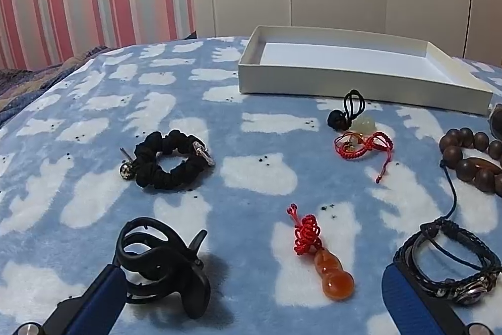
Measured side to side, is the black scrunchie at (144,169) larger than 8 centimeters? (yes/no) no
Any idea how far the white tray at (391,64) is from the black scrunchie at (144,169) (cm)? 42.3 centimeters
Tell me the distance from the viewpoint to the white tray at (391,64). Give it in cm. 44.8 centimeters
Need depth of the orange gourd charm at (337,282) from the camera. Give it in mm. 152 millimeters
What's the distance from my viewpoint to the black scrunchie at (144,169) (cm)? 21.8 centimeters
